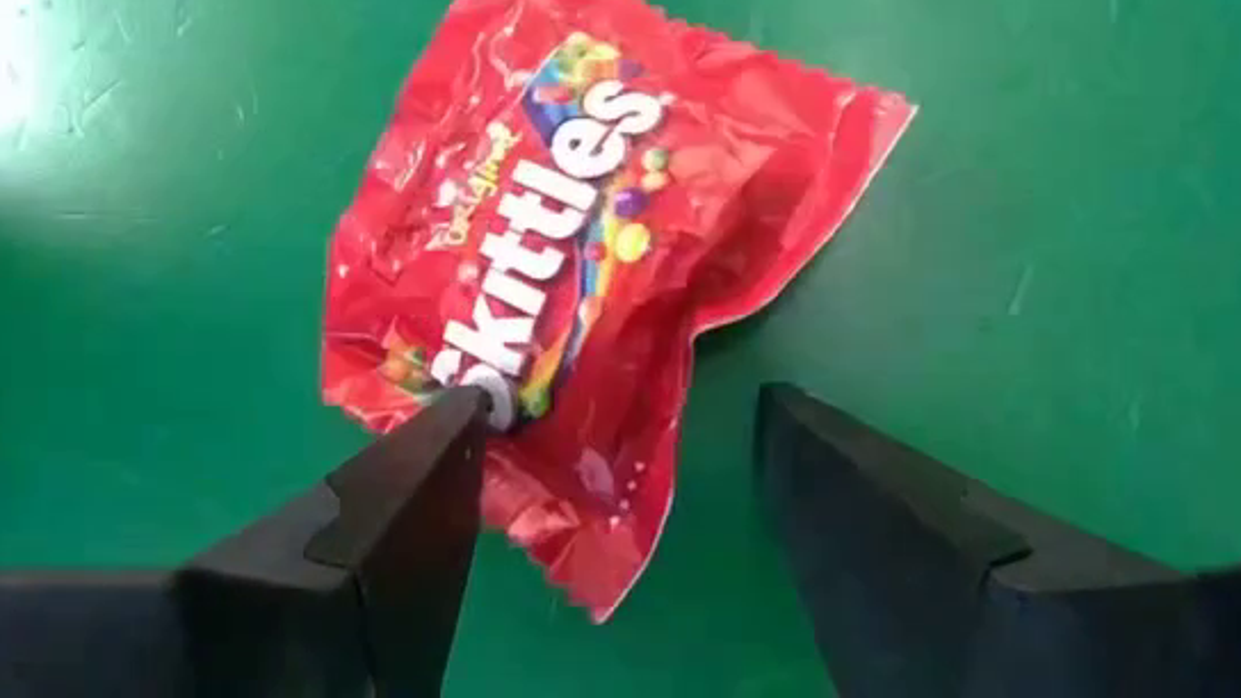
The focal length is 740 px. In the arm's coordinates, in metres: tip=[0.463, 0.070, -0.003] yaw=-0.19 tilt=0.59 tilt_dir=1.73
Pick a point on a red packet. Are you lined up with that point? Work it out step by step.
Red packet: pixel (571, 240)
Where the gripper would land: (632, 422)
Gap right in the image ≈ -0.006 m
Gap up in the image ≈ 0.024 m
Image right, in the arm's axes = (cos(yaw), sin(yaw)) = (cos(-0.19), sin(-0.19)) = (0.982, -0.189)
Image up, in the arm's axes = (-sin(yaw), cos(yaw)) = (0.189, 0.982)
Move = gap right · image right + gap up · image up = -0.006 · (0.982, -0.189) + 0.024 · (0.189, 0.982) = (-0.001, 0.025) m
Goal = tip + move = (0.463, 0.070) + (-0.001, 0.025) = (0.462, 0.095) m
Distance to move = √((-0.001)² + 0.025²) = 0.025 m
Lined up (within 0.02 m)? 0.025 ≥ 0.02, so no
